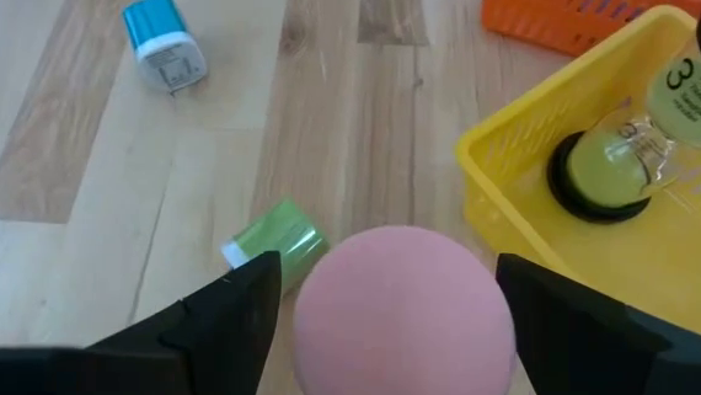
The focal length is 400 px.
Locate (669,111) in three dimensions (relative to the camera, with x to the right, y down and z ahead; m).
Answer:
(0.101, -0.027, 0.125)

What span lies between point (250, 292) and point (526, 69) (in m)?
0.199

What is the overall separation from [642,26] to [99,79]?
26.0 cm

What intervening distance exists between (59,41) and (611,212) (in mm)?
303

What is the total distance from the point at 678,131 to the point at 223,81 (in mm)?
200

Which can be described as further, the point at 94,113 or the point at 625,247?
the point at 94,113

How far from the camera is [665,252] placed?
178 millimetres

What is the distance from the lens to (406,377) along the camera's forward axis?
2.80 inches

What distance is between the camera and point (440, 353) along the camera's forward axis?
0.236ft

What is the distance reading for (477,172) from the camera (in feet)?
0.436

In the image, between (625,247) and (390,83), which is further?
(390,83)

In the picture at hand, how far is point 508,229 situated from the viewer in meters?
0.135

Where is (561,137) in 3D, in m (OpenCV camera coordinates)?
(0.100, -0.029, 0.189)

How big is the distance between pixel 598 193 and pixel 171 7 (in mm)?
220

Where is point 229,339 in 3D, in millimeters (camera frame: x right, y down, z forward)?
(-22, 26, 73)

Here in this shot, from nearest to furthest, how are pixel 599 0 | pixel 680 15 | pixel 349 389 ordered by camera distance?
pixel 349 389 < pixel 680 15 < pixel 599 0

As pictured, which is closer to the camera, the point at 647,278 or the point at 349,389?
the point at 349,389

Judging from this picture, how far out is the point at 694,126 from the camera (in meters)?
0.121

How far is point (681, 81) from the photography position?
11.7 centimetres

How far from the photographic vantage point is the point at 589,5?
0.182 metres

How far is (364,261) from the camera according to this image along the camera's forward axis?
0.265ft

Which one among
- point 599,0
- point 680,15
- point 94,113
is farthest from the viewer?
point 94,113

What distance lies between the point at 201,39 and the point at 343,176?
0.118m
